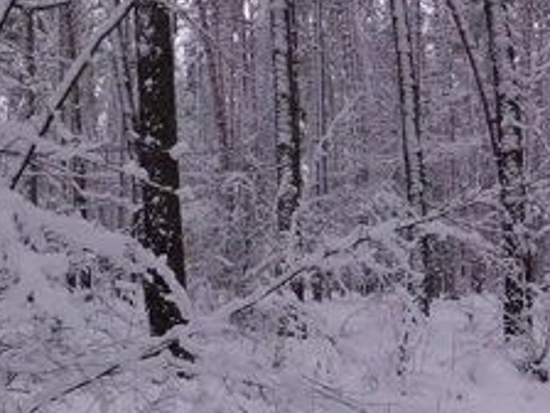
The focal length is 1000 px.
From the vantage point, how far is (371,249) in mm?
3340

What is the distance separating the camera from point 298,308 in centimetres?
337

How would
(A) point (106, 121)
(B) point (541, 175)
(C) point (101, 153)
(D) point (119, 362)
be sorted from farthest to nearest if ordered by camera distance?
(A) point (106, 121) → (B) point (541, 175) → (C) point (101, 153) → (D) point (119, 362)

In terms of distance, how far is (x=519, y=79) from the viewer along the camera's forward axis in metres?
9.71

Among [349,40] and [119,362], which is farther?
[349,40]

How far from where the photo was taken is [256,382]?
2.83 meters

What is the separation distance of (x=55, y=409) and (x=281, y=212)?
8.27 metres

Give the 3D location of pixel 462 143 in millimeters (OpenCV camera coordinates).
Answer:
(2440, -816, 14059)

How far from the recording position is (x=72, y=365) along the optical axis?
2799 mm

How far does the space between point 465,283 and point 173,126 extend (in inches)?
830

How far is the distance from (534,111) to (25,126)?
870 cm

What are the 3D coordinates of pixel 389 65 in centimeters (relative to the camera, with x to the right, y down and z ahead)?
(312, -397, 2967)

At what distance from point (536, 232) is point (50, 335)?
20.1 feet

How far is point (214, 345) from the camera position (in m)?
3.04

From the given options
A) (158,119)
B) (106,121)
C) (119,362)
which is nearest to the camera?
(119,362)

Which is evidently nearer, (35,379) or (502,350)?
(35,379)

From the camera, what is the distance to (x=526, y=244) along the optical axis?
28.4ft

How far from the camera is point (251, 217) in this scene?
14495 mm

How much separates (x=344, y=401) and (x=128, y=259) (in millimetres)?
997

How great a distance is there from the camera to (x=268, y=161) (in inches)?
810

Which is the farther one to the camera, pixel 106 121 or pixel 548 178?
pixel 106 121

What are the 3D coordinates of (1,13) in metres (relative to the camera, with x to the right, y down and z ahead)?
(-0.68, -0.48, 2.46)

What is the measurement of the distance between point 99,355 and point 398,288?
2647 mm
